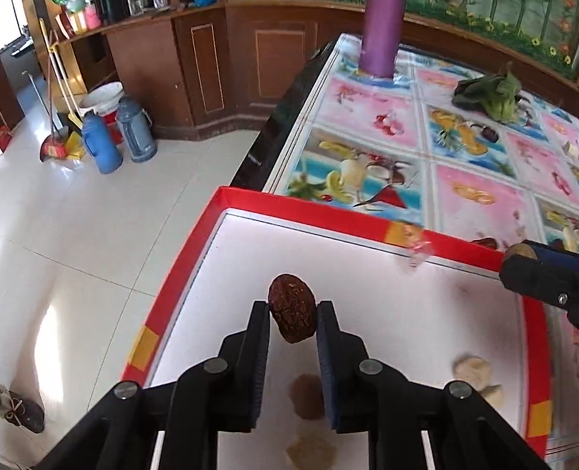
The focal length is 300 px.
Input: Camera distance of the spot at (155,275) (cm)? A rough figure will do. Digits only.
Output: 103
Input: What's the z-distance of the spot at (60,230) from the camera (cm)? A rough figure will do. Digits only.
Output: 116
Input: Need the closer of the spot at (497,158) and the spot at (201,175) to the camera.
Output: spot at (497,158)
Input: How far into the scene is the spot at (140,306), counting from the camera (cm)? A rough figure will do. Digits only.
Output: 96
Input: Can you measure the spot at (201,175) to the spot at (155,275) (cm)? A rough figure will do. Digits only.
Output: 55
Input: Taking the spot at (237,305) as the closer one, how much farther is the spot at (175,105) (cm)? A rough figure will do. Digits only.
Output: 114
